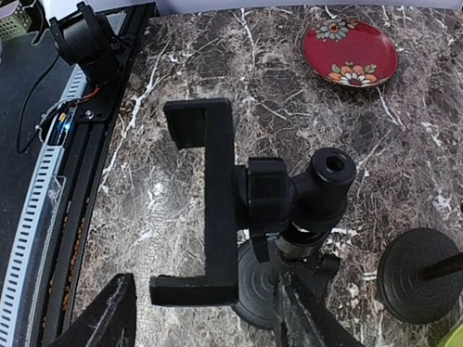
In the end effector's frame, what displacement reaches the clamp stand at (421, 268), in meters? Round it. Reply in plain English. Measured from the fingertips in the gripper frame, the clamp stand at (421, 268) lies 0.24 meters right, 0.17 meters down and 0.11 meters forward.
